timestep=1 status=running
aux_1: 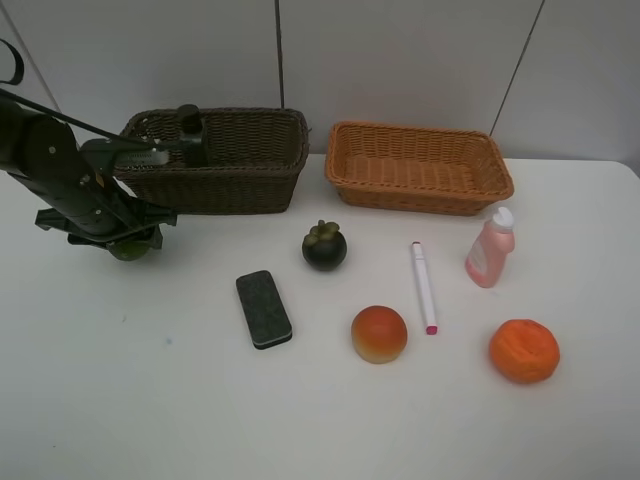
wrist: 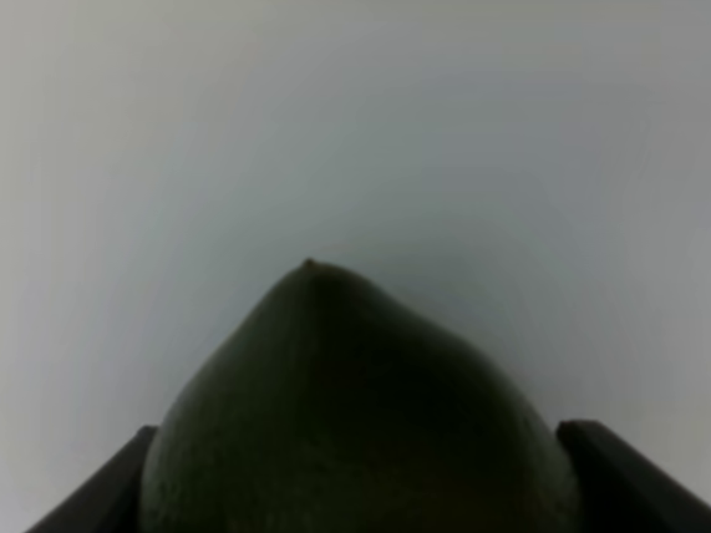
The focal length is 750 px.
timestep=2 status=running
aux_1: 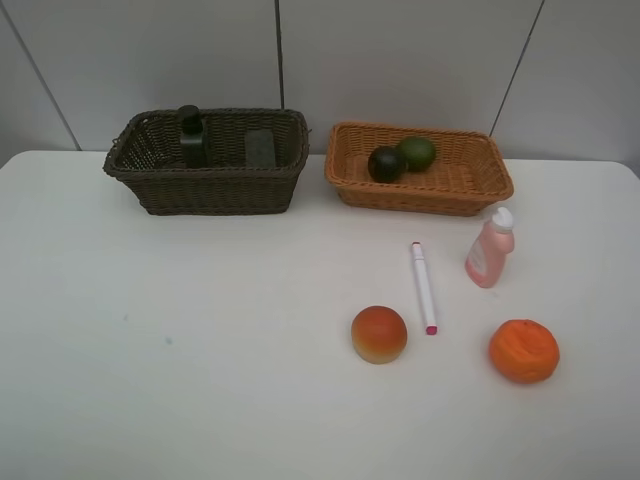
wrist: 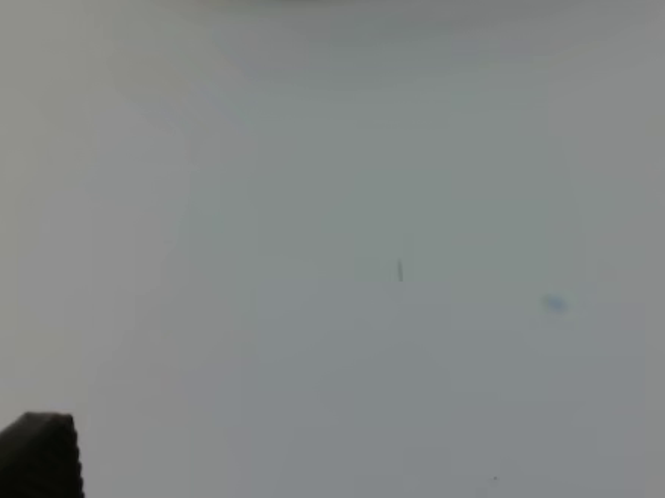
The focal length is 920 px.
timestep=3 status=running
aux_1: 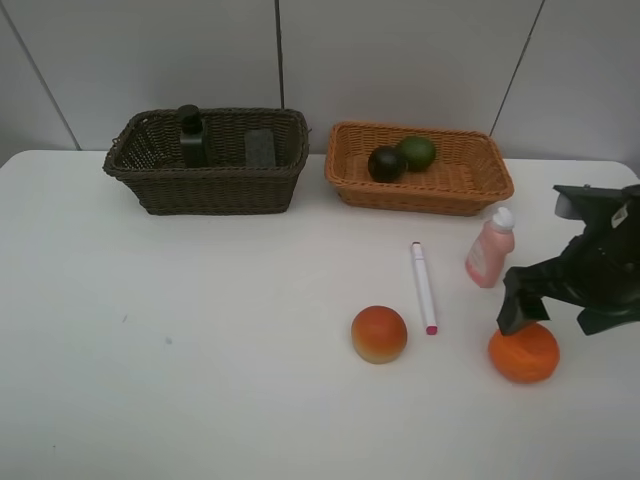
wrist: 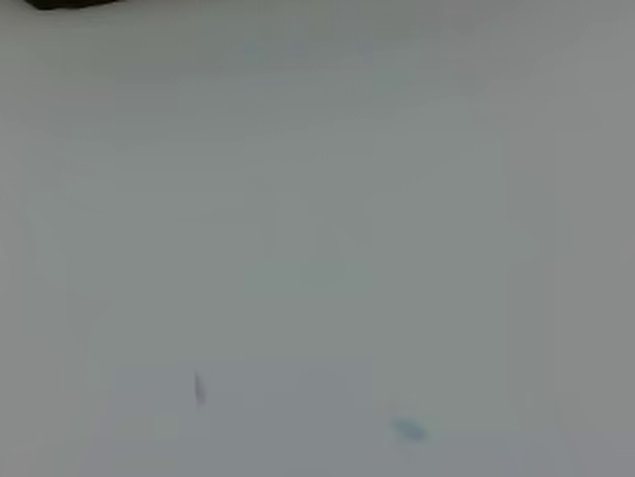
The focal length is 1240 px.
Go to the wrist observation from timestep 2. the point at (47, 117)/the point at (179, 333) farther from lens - the point at (47, 117)
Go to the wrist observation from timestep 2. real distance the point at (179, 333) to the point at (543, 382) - 16.5 cm
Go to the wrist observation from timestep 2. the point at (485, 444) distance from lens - 39.1 cm
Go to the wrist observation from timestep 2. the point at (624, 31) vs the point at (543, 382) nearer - the point at (543, 382)
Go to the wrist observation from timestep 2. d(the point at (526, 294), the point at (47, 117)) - 26.9 cm
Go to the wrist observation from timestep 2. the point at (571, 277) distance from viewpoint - 43.2 cm
